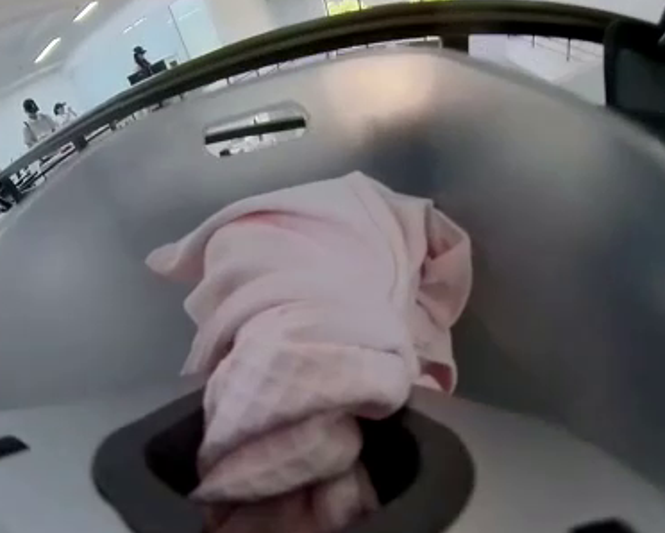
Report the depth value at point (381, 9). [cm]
40.1 cm
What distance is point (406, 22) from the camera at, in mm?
406 mm
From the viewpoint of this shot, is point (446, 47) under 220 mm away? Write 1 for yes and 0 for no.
0
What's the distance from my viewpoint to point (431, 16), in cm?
38.7 cm
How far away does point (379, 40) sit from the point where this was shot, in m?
0.449 m
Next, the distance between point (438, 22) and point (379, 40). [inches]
5.0 in
